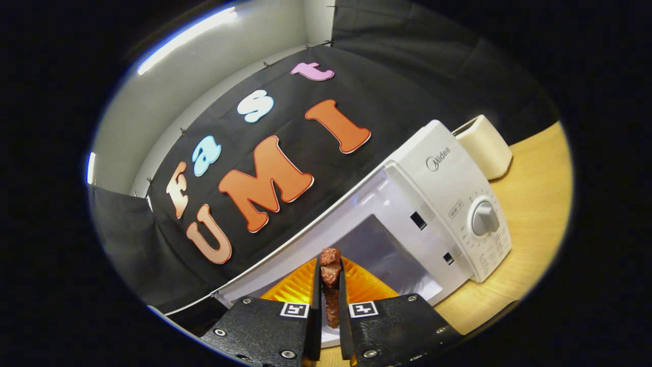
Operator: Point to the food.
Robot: 330,272
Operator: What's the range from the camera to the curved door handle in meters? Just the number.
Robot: Not in frame.
